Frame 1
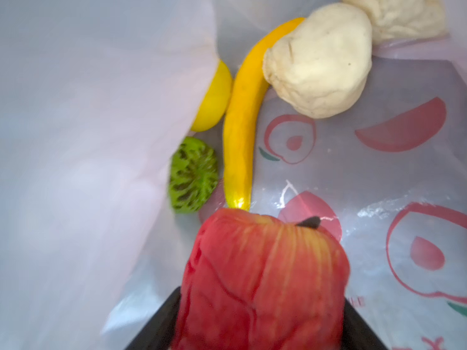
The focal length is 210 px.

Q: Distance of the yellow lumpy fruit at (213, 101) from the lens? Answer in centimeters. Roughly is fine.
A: 19 cm.
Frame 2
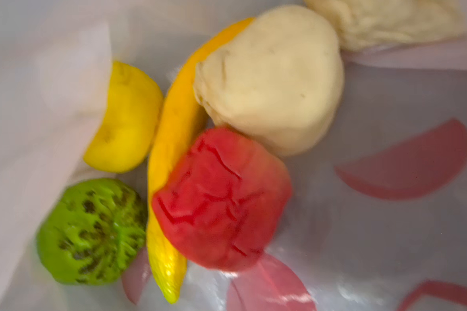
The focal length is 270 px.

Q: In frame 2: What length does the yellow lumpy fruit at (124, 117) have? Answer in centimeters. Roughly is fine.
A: 7 cm.
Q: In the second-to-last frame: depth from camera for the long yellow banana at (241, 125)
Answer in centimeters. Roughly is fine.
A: 20 cm.
